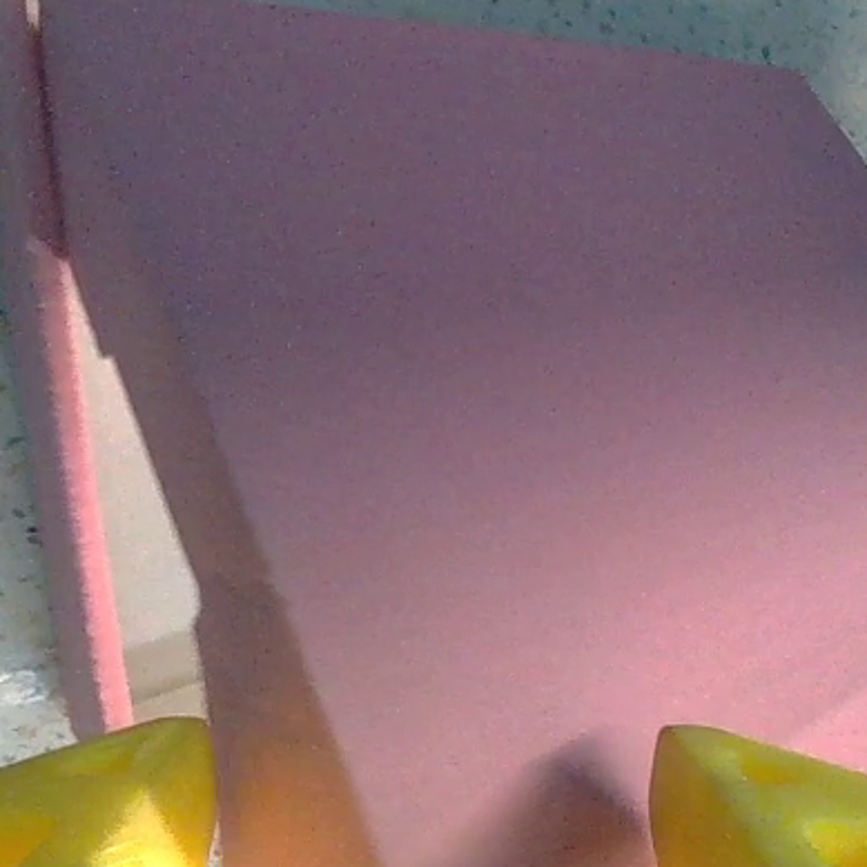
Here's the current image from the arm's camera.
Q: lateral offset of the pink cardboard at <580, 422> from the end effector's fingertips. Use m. right by 0.021 metres
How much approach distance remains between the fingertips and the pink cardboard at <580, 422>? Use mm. 47 millimetres
